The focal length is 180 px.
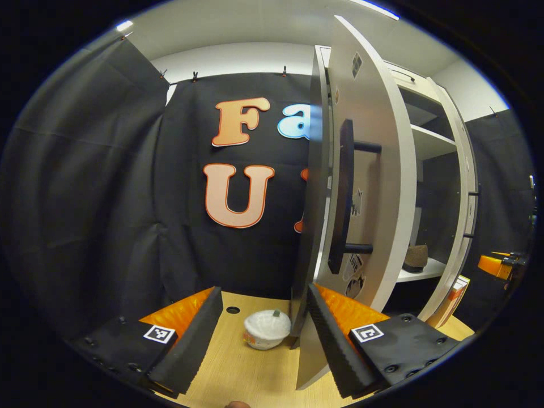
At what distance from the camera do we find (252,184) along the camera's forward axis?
2.583 ft

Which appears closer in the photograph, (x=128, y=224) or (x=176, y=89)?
(x=128, y=224)

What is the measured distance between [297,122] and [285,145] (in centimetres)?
14.7

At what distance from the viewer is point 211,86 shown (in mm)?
818

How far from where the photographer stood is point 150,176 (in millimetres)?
708

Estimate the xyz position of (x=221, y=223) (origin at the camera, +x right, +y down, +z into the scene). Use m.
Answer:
(-0.231, 0.103, 0.809)

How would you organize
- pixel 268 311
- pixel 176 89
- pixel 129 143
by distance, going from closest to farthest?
pixel 268 311 < pixel 129 143 < pixel 176 89

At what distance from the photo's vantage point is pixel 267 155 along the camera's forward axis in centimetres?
78.3

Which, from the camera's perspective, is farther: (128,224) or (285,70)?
(285,70)

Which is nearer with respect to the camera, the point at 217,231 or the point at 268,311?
the point at 268,311

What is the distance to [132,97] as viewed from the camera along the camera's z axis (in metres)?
0.51

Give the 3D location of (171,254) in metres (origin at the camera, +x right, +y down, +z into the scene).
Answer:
(-0.503, 0.291, 0.783)

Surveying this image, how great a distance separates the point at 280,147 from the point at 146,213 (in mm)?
701

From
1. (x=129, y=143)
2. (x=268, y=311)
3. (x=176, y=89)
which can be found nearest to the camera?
(x=268, y=311)

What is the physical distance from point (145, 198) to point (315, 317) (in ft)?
2.78

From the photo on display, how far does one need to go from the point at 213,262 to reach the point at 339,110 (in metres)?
0.86

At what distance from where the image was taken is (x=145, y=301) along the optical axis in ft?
1.93

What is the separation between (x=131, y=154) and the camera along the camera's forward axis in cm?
58.7

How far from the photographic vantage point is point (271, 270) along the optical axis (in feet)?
2.65

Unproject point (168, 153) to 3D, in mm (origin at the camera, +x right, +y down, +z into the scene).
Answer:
(-510, -286, 764)

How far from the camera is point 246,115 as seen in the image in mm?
798

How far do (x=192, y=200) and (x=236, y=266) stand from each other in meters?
0.42

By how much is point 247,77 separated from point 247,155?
60.6 centimetres
